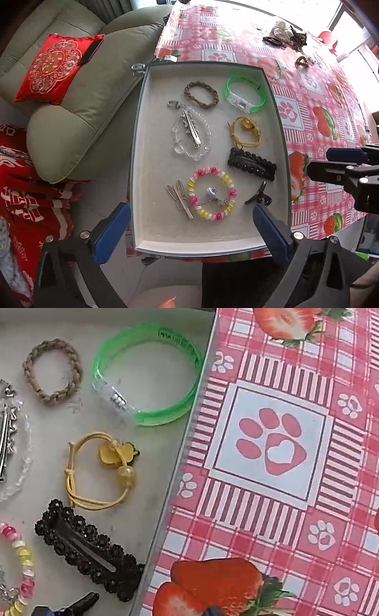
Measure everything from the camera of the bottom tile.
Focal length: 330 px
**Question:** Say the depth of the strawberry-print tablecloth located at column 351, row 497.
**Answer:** 204 mm

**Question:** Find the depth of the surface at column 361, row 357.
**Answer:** 230 mm

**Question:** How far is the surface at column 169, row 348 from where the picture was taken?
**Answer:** 234 mm

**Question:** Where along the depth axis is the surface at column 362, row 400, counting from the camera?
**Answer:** 221 mm

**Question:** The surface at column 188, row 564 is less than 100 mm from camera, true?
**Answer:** no

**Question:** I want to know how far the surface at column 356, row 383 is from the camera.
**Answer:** 224 mm

